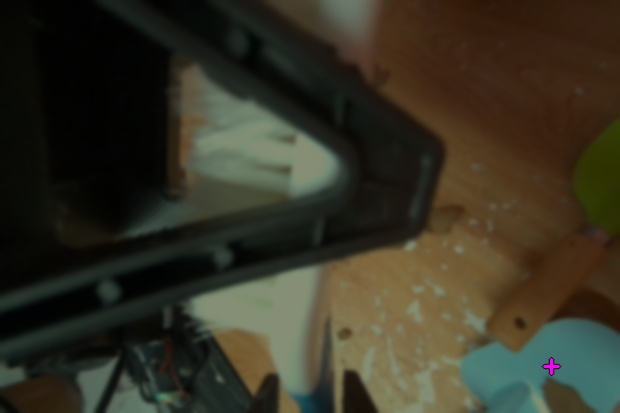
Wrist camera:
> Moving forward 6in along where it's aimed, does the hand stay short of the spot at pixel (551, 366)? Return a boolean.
False
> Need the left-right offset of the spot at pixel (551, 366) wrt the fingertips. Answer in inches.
Right: 6.2in
